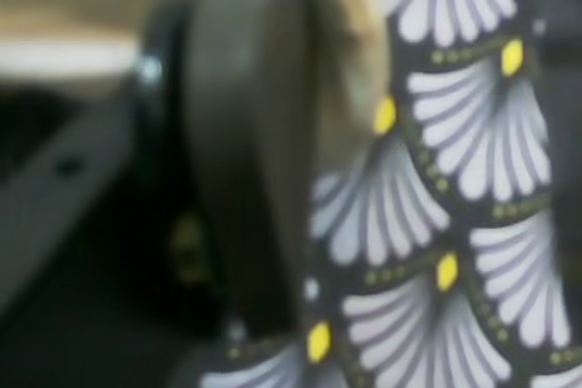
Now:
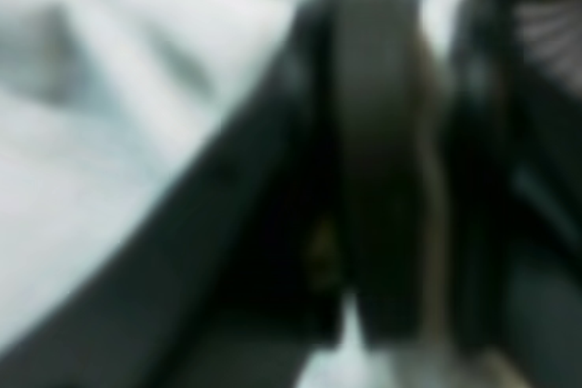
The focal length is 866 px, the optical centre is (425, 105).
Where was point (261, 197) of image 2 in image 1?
on the gripper
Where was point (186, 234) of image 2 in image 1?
on the gripper
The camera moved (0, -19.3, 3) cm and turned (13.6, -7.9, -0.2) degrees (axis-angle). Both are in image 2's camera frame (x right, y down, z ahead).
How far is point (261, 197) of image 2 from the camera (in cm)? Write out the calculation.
Match in image 1: it moves with the camera, so can't triangulate
Estimated depth ≈ 8.0 cm
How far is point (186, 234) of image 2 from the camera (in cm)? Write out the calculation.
Match in image 1: it moves with the camera, so can't triangulate
Estimated depth ≈ 7.6 cm
